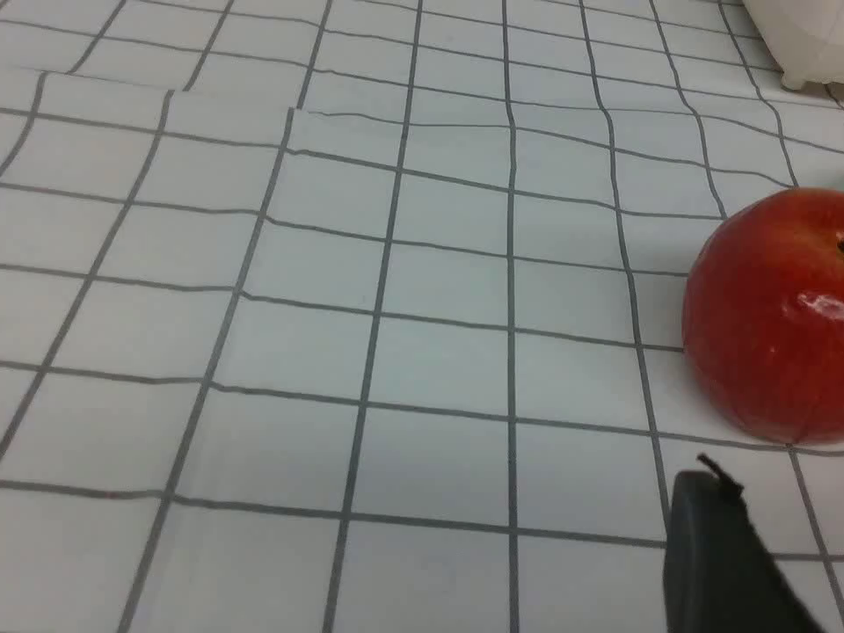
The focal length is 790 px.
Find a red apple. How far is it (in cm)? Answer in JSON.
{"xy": [818, 295], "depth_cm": 21.7}
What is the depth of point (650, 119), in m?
0.40
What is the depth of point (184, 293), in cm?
26.3
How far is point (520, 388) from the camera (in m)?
0.26
